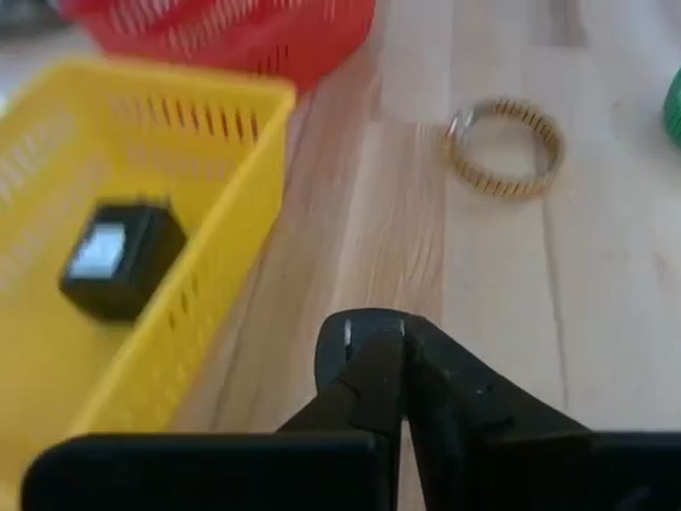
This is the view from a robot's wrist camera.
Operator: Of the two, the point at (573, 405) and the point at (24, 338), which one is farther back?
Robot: point at (24, 338)
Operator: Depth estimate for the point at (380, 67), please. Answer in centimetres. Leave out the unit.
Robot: 28.2
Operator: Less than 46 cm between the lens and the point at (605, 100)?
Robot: yes
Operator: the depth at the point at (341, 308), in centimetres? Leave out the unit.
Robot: 18.3
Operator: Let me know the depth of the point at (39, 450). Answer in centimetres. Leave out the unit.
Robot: 15.9
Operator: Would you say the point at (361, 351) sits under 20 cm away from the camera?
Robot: yes
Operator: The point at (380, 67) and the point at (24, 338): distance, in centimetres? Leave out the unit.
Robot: 23.1
